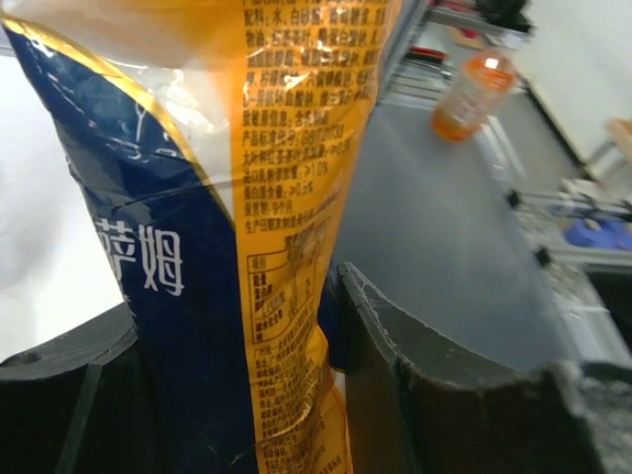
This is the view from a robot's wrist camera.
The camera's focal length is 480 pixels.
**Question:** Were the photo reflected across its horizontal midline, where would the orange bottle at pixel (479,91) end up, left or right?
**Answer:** Right

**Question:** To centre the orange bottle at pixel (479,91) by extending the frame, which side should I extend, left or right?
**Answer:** Right

